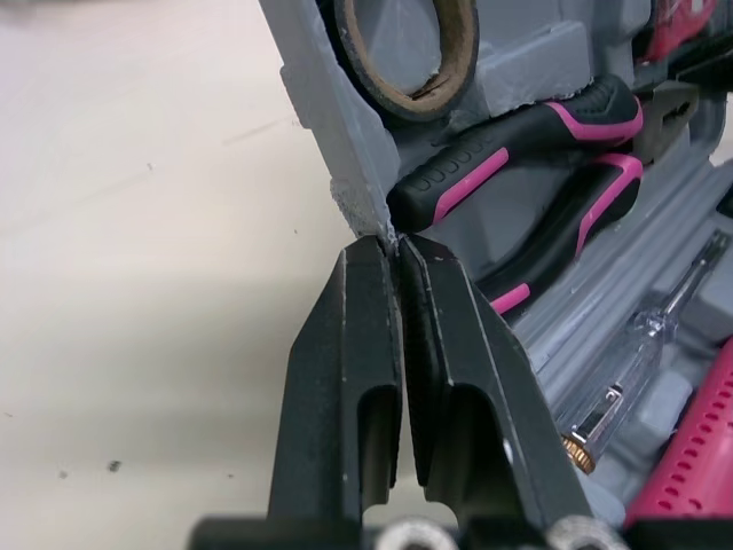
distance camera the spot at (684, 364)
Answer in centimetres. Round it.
Depth: 14cm.

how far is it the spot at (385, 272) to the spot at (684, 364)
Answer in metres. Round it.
Estimated: 0.12m.

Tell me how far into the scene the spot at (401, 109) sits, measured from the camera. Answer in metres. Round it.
0.10m, roughly.

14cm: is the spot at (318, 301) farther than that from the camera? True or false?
false

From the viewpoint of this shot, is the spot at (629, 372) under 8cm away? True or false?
false

